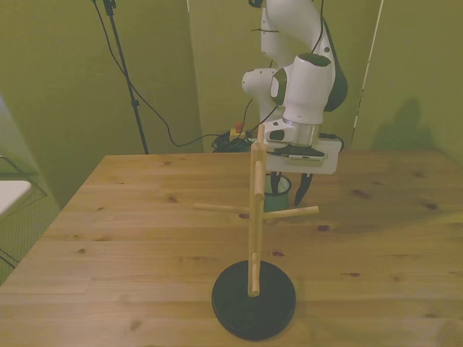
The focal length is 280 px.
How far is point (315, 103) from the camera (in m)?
0.566
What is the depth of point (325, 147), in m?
0.637
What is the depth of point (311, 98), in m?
0.561
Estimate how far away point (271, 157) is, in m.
0.644
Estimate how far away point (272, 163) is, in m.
0.650
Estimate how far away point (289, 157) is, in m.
0.645
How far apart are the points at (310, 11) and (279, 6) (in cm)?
7.6
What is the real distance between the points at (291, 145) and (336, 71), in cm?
20.8
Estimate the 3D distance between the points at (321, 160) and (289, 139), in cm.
10.4
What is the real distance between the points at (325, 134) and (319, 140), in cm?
1.8
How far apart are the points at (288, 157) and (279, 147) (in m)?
0.035
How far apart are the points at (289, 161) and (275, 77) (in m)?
0.191
